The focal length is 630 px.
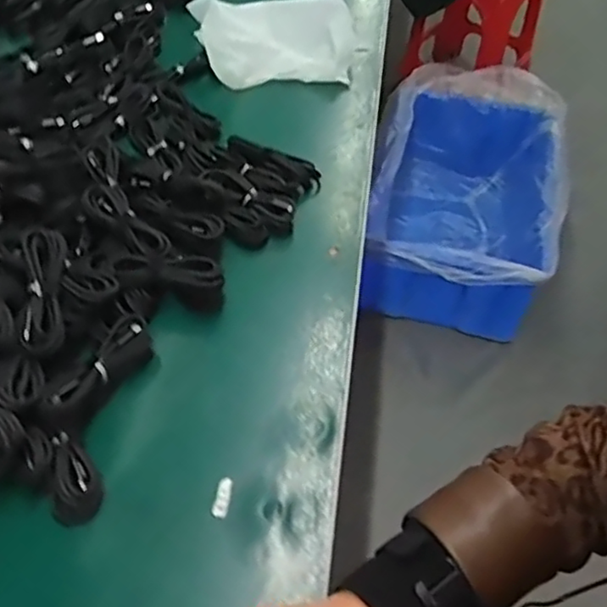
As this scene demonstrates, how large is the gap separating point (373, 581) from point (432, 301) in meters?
1.03

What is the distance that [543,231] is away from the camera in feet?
4.36

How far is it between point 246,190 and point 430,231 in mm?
1080

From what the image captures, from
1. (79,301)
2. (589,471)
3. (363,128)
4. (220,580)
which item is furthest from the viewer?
(363,128)

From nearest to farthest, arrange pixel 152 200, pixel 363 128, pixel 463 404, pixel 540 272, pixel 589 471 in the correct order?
1. pixel 589 471
2. pixel 152 200
3. pixel 363 128
4. pixel 540 272
5. pixel 463 404

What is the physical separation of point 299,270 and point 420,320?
0.87m

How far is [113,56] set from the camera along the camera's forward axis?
0.81 metres

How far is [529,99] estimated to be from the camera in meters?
1.57

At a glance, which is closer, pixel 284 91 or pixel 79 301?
pixel 79 301

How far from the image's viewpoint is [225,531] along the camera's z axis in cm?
47.1

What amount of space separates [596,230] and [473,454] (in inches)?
25.94

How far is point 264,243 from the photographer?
2.106ft

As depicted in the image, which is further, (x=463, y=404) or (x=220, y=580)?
(x=463, y=404)

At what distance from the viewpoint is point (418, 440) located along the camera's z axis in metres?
1.32

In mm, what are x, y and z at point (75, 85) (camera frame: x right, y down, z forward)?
(-290, -278, 797)

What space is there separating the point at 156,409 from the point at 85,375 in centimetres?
6.8

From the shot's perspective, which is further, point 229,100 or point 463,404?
point 463,404

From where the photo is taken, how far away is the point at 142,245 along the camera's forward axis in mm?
592

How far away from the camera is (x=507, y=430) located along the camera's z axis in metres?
1.38

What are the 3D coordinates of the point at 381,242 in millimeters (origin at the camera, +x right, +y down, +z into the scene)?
(164, -126, 1305)

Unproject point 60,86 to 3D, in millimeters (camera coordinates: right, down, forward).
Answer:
(-306, -274, 790)

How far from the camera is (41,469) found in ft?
1.53

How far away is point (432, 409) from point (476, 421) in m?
0.10
